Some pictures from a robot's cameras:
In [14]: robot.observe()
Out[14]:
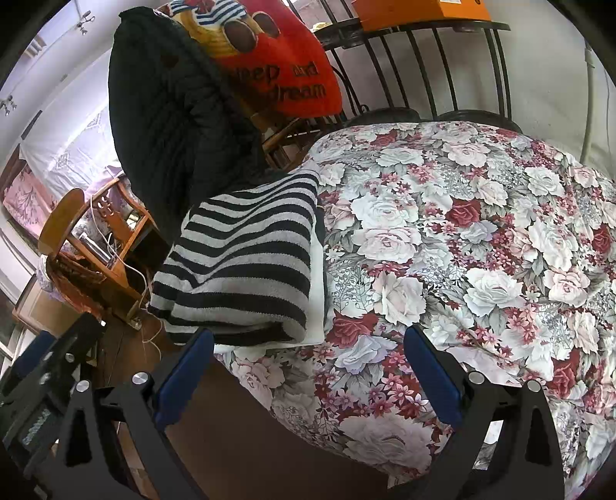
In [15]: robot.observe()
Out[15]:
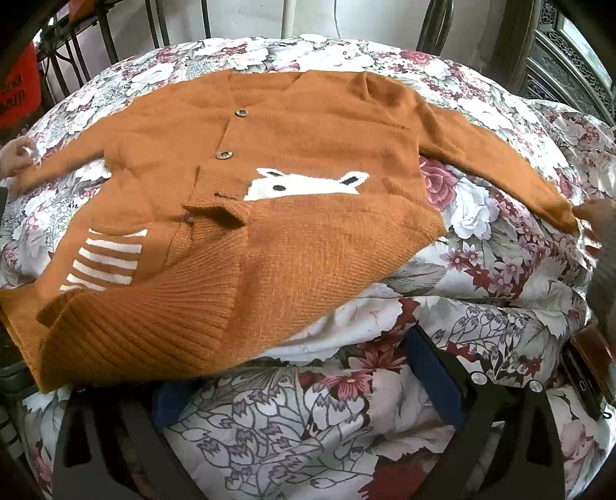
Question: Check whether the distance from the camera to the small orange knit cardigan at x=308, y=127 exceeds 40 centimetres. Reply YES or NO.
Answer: NO

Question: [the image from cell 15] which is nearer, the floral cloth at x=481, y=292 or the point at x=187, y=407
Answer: the point at x=187, y=407

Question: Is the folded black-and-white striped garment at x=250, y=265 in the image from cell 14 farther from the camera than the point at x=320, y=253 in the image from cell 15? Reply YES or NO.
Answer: YES

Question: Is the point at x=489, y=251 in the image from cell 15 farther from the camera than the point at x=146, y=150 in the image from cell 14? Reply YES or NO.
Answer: NO

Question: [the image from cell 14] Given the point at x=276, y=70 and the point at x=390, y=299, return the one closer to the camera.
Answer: the point at x=390, y=299

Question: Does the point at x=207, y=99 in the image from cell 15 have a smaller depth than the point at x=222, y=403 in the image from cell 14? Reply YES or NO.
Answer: YES

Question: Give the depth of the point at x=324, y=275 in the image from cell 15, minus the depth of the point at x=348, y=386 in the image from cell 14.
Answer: -13.3 centimetres

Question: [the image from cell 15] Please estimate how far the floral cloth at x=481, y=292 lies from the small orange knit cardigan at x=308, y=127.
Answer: roughly 17.4 centimetres

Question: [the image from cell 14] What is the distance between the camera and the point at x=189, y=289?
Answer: roughly 23.6 centimetres

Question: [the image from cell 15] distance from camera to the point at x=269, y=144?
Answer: roughly 16.7 centimetres

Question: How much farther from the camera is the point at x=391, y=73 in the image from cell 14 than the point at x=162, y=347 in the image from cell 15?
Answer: 70.1 centimetres

